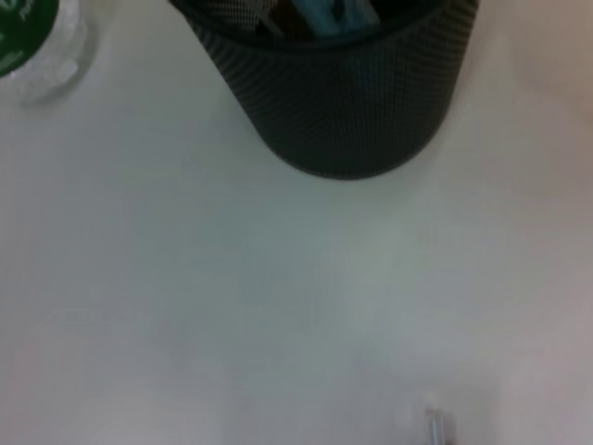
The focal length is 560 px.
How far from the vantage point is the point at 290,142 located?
0.565ft

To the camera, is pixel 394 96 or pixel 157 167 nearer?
pixel 394 96

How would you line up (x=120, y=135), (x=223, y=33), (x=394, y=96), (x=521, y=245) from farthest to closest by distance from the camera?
(x=120, y=135)
(x=521, y=245)
(x=394, y=96)
(x=223, y=33)

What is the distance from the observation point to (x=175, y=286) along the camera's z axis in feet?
0.670

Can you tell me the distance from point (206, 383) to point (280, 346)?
0.029 meters

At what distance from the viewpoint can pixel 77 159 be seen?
219 millimetres

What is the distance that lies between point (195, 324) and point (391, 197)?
0.273ft

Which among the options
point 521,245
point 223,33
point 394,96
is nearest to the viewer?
point 223,33

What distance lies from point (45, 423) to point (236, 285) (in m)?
0.084

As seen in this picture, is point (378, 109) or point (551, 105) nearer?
point (378, 109)

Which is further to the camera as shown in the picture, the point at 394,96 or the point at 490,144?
the point at 490,144

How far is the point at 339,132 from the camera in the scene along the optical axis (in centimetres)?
15.7

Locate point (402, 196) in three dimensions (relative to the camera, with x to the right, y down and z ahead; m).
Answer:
(0.035, -0.010, 0.198)

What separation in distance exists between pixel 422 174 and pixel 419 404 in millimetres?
78

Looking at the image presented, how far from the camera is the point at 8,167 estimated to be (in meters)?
0.223

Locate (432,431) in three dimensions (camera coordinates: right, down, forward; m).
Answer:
(0.042, 0.067, 0.183)

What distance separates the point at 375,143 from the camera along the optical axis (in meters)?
0.170

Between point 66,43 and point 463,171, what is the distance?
0.150 metres

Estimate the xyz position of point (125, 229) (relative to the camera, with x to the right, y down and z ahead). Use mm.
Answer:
(-66, 2, 211)

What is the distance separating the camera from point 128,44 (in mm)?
225

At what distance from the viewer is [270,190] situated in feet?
0.673

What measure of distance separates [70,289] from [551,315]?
0.169 m

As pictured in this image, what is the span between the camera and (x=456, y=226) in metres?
0.193
